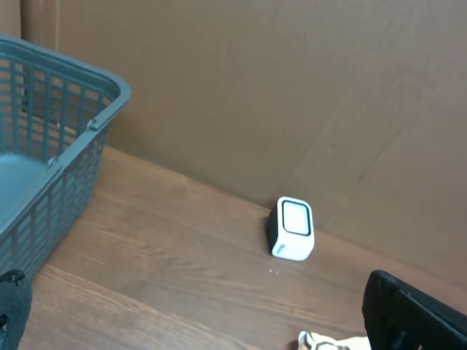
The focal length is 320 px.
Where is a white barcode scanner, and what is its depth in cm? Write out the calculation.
Location: (290, 220)
Edges: (290, 197), (290, 259)
Span in the image = 259 - 197 = 62 px
Actual span: about 14.0 cm
Distance = focal length * actual span / span in the image = 320 * 14.0 / 62 = 72.3 cm
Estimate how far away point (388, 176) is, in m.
0.708
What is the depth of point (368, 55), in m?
0.580
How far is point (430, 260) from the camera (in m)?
0.811
